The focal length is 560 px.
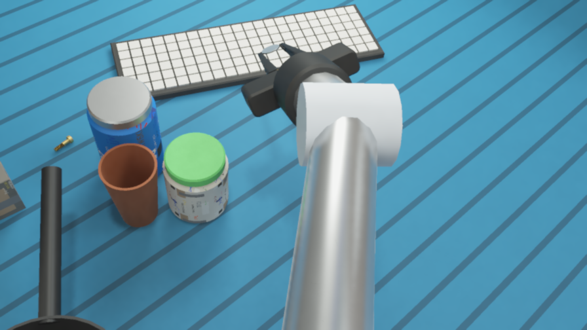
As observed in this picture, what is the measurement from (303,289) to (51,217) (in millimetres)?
376

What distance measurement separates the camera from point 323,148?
432 millimetres

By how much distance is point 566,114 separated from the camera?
3.017 feet

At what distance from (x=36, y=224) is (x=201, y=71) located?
331 mm

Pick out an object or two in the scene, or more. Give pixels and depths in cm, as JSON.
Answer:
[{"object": "jar", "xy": [124, 116], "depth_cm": 65.7}, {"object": "bolt", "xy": [64, 143], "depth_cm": 78.6}, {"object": "cup", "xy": [130, 173], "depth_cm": 71.4}]

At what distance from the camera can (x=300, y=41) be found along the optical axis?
93.6cm

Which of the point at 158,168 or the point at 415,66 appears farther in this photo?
the point at 415,66

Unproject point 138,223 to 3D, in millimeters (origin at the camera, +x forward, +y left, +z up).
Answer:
(721, 200, -76)

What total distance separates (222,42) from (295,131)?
205 millimetres

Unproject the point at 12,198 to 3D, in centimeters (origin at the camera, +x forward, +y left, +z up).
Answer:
(70.2, 35.4, -4.2)

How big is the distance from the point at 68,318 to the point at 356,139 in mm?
349

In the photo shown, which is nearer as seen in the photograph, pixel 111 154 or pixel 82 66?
pixel 111 154

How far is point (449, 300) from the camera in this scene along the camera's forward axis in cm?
71.3

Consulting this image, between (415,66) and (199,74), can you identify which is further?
(415,66)

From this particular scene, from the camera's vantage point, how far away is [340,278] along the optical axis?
340 millimetres

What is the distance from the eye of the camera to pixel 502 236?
2.540 feet

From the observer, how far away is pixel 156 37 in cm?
91.0

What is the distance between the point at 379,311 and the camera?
69.6 centimetres
